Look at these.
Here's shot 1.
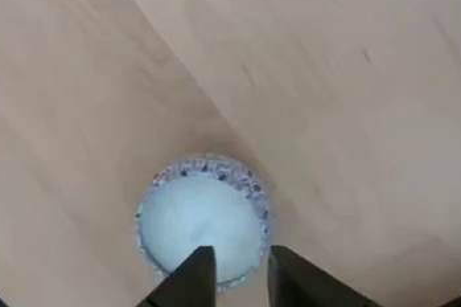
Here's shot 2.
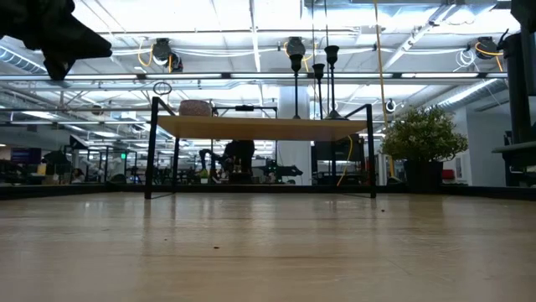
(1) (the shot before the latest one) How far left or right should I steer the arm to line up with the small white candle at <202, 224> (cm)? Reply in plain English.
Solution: Best guess: 0.8 centimeters to the left.
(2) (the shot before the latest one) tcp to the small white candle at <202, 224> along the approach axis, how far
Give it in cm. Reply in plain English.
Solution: 7.4 centimeters.
